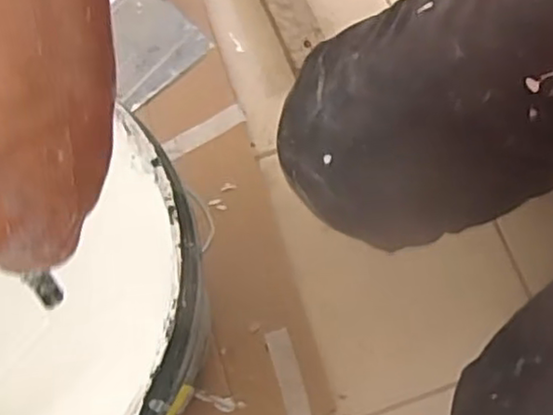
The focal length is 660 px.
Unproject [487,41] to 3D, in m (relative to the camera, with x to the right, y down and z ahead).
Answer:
(0.112, -0.089, 0.353)

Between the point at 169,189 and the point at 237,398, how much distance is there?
346mm

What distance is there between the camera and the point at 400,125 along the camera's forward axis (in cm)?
33.3

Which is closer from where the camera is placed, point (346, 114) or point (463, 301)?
point (346, 114)

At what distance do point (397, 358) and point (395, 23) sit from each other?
0.407m

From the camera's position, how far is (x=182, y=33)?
0.805 m

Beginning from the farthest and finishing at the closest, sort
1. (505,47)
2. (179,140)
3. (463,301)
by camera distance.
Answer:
(179,140) > (463,301) > (505,47)

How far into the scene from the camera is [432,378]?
2.205 feet

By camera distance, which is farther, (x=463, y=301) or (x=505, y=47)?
(x=463, y=301)

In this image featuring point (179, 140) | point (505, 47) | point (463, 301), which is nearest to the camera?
point (505, 47)

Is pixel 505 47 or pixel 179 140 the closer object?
pixel 505 47

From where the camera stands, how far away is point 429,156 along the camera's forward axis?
33.9 centimetres

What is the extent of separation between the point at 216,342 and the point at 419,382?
0.211 metres

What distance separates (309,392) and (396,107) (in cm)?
41.8

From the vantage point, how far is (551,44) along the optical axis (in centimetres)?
37.0

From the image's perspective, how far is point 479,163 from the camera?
35.2cm

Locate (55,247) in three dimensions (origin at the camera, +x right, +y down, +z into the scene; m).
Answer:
(-0.117, 0.022, 0.347)

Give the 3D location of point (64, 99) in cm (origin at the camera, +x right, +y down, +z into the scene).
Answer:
(-10.0, -5.1, 30.7)

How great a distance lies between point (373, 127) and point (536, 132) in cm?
9.5

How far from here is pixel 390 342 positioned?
2.245 ft

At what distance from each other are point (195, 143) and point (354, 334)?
0.924ft

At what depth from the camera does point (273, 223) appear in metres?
0.725

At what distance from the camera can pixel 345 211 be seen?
1.161 feet
